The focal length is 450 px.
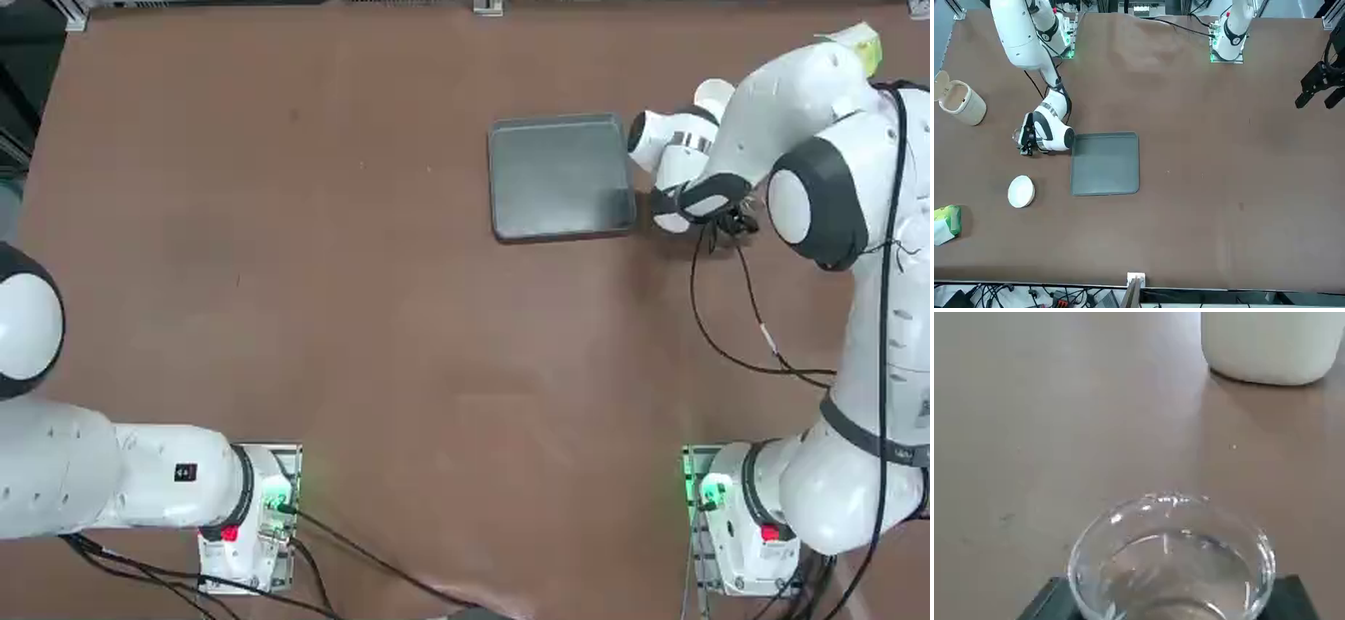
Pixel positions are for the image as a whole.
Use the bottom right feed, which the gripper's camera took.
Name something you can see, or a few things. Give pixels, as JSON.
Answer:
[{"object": "measuring cup", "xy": [1172, 599]}]

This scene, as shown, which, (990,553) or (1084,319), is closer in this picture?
(990,553)

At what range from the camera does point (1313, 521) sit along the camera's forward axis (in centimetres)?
24.0

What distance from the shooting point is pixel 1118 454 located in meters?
0.302

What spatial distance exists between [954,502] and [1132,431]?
4.81 inches

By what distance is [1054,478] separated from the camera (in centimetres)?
28.3

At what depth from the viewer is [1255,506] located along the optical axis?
25.2 cm

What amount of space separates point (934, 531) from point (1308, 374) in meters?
0.295

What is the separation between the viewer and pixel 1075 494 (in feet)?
0.883

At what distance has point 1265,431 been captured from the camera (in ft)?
1.047

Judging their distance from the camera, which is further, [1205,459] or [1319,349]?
[1319,349]

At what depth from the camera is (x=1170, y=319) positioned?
1.760 ft

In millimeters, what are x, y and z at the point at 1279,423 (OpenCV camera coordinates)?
(105, -31, 326)

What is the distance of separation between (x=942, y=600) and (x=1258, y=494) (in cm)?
16.8

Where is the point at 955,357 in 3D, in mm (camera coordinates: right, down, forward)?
(-171, -102, 445)

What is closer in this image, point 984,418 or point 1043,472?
point 1043,472

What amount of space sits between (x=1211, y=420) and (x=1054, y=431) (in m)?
0.114

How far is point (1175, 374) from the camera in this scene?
404 mm
